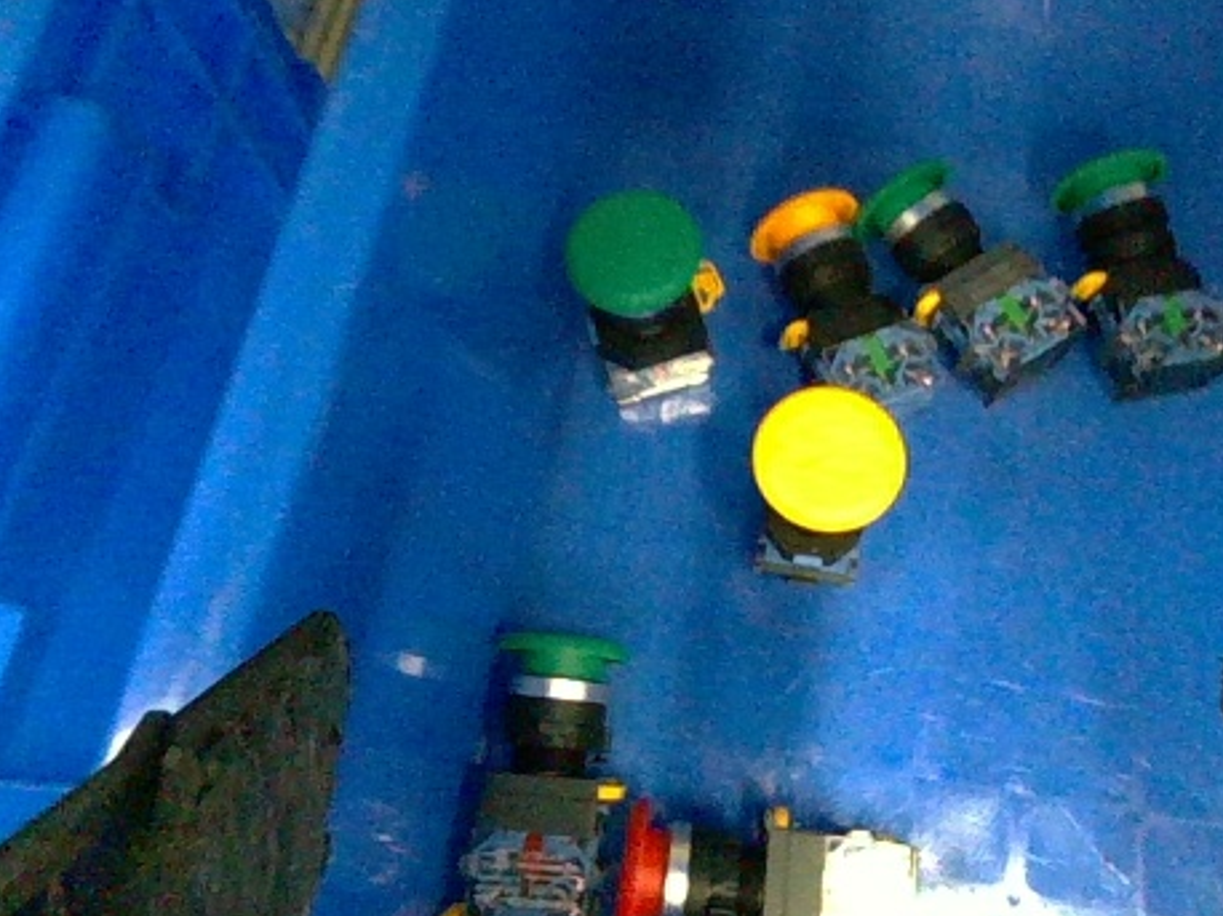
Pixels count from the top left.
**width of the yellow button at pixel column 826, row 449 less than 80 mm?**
yes

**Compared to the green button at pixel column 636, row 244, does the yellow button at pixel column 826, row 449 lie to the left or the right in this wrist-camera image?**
right

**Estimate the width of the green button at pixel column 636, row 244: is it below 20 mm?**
no

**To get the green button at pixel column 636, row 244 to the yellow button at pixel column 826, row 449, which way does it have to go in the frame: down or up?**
down

